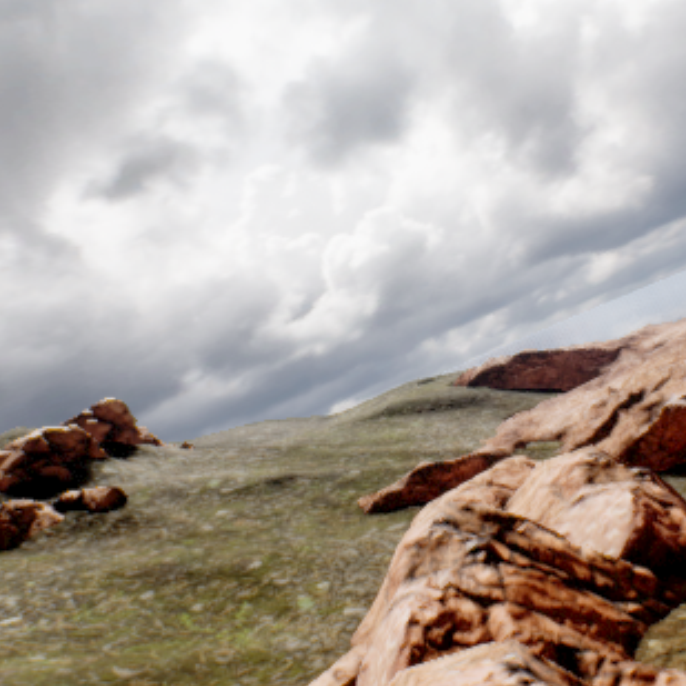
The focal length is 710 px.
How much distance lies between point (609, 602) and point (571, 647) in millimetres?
5315

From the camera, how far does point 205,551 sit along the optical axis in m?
58.0

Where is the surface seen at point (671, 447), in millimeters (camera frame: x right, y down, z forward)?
(29399, 9293, 60990)

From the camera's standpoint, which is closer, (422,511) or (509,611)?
(509,611)

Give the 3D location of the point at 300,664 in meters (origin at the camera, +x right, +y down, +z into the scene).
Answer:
(-1.78, 16.20, 38.29)

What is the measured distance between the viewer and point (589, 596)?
3566cm

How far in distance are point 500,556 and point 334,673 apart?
9.73 m

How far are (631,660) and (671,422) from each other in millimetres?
32485

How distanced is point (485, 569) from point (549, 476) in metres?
18.5

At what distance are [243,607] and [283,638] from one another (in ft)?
20.2

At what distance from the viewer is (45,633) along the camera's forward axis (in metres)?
45.9

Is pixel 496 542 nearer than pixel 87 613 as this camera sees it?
Yes

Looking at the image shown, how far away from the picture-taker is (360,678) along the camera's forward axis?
115 feet

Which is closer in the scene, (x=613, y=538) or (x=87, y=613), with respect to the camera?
(x=613, y=538)

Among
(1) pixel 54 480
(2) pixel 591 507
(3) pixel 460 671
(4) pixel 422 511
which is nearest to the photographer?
(3) pixel 460 671

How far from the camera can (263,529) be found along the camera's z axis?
62.4 meters

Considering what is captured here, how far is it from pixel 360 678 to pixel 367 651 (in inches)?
66.2

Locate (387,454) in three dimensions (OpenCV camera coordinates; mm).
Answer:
(5593, 12354, 81422)

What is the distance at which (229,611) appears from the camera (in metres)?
46.7

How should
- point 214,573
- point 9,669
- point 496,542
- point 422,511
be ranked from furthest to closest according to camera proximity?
1. point 422,511
2. point 214,573
3. point 9,669
4. point 496,542

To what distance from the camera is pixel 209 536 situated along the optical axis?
204 ft

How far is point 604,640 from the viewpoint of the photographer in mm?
33451

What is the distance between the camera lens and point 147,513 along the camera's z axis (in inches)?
2690
